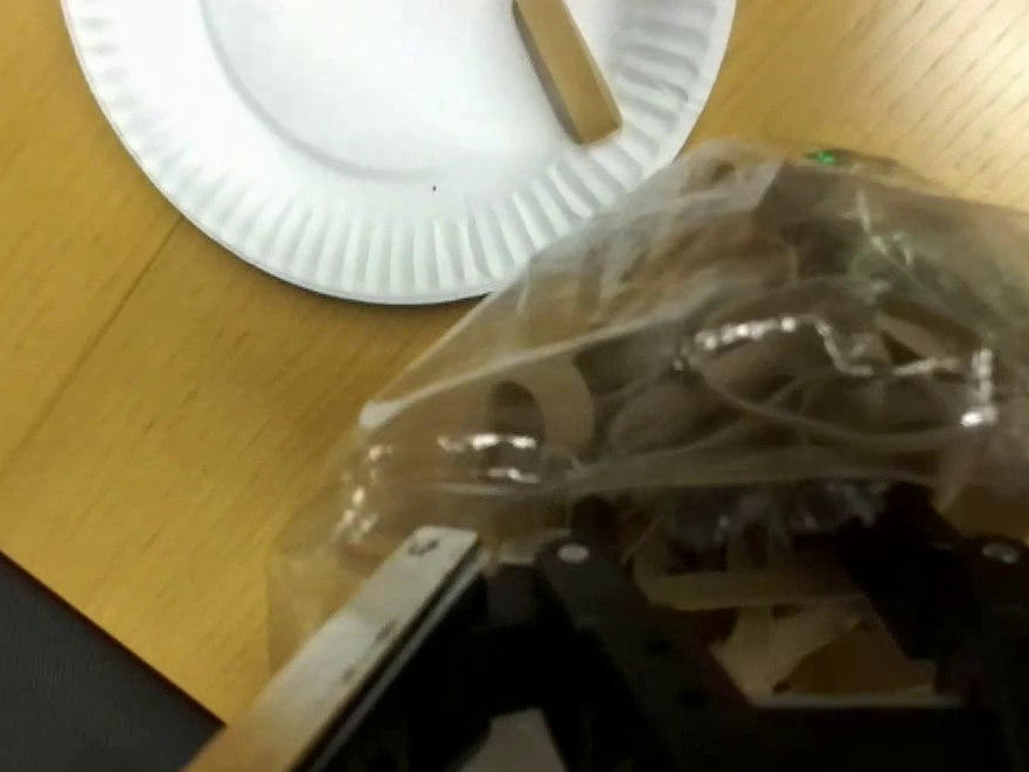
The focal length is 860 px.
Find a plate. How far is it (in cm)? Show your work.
Position in the image: (338, 126)
Edge pixels: (130, 151), (676, 151)
Apparent span = 676 − 130 = 546 px
Actual span ≈ 19.1 cm
Depth = focal length × actual span / apparent span = 860 × 19.1 / 546 = 30.1 cm
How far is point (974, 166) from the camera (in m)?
0.28
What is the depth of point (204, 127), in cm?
30.4
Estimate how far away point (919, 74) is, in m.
0.28
